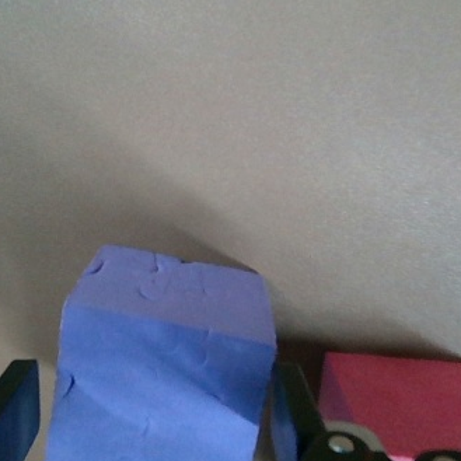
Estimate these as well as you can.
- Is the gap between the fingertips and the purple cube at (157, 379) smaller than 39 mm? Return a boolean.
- True
